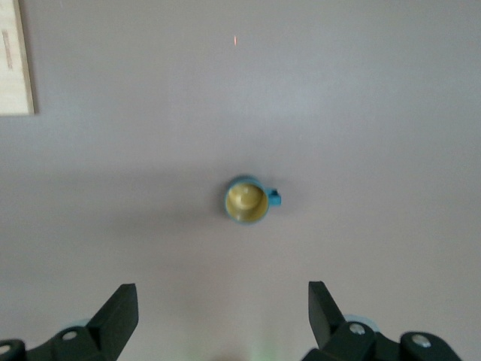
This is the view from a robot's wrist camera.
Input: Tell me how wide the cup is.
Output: 9.2 centimetres.
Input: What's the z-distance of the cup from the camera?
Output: 60.9 centimetres.
